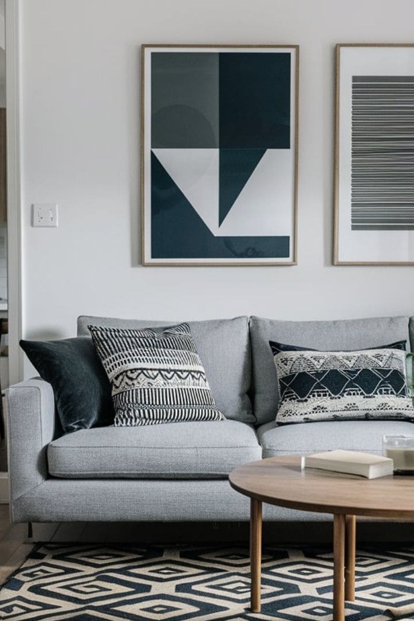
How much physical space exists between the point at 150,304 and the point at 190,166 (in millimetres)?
658

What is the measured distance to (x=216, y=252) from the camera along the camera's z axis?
4003mm

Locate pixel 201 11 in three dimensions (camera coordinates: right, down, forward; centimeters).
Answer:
(-3, -137, 402)

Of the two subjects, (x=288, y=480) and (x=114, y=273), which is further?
(x=114, y=273)

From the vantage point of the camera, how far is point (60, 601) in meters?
2.60

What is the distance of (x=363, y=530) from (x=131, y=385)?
109cm

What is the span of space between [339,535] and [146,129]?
8.17 feet

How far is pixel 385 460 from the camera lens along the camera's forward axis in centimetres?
234

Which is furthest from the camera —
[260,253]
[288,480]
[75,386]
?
[260,253]

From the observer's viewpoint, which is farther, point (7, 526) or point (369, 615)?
point (7, 526)

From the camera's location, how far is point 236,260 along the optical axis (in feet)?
13.1

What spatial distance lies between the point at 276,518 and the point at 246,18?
2296mm

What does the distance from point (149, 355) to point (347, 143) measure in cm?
142

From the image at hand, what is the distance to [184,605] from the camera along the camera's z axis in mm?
2547

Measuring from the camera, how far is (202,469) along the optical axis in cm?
302

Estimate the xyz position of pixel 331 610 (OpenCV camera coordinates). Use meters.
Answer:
(0.36, 0.87, 2.48)

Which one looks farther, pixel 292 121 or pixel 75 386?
pixel 292 121

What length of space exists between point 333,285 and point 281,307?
0.86 feet

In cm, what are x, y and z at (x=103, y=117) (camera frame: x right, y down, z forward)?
(-47, -88, 403)

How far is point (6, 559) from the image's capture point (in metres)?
3.07

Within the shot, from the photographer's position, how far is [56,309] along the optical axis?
4028 millimetres

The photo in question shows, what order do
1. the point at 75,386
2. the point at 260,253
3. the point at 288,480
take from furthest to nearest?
the point at 260,253 > the point at 75,386 > the point at 288,480

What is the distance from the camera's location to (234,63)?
400cm
